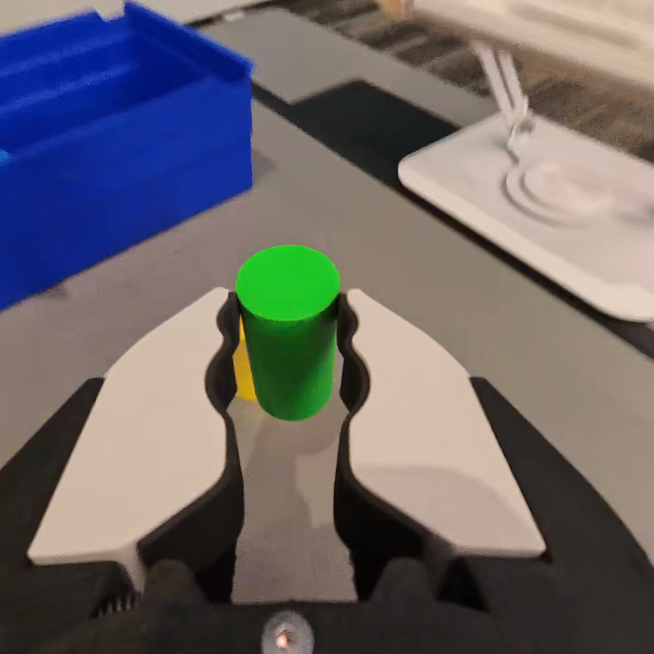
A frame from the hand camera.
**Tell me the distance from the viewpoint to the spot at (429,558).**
66 mm

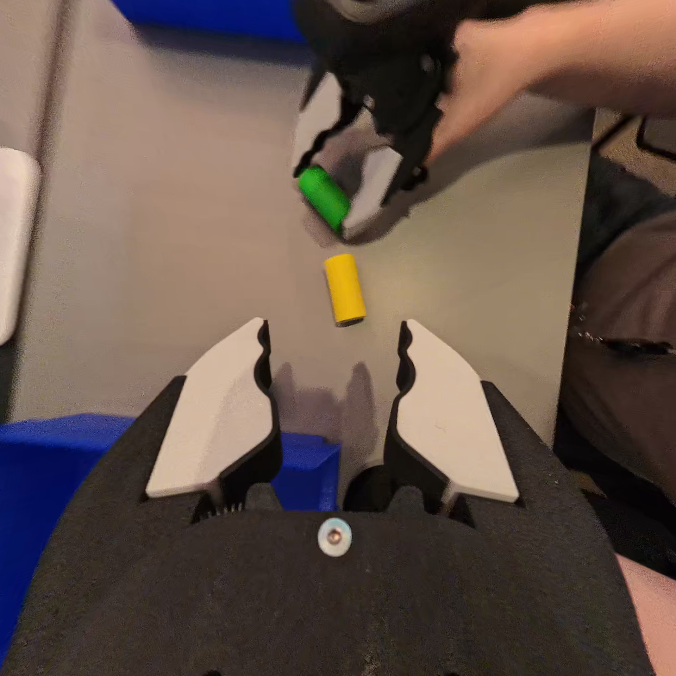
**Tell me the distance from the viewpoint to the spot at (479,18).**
257 mm

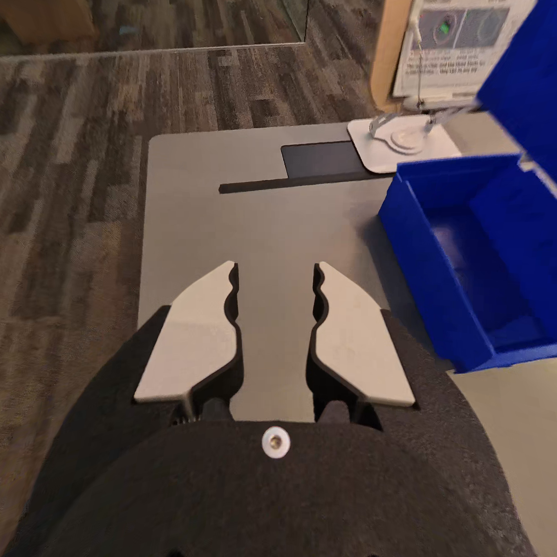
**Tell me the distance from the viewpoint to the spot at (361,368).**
70 mm

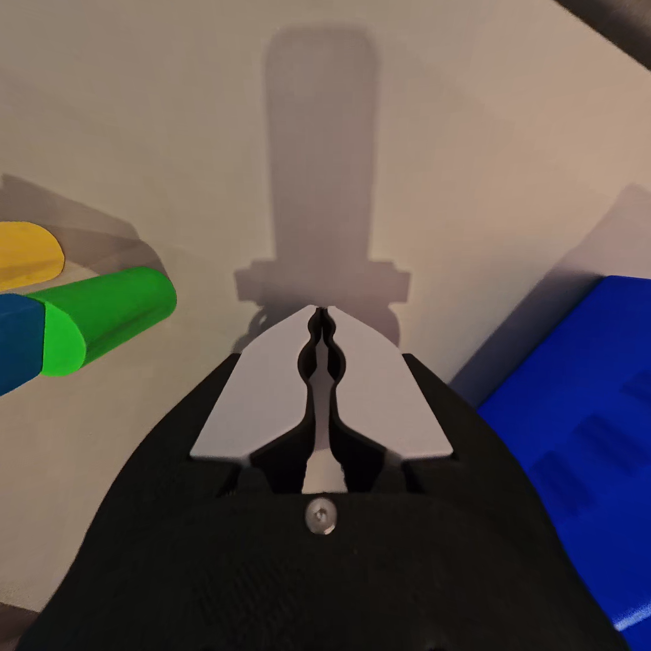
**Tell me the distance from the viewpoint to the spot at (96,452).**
196 mm

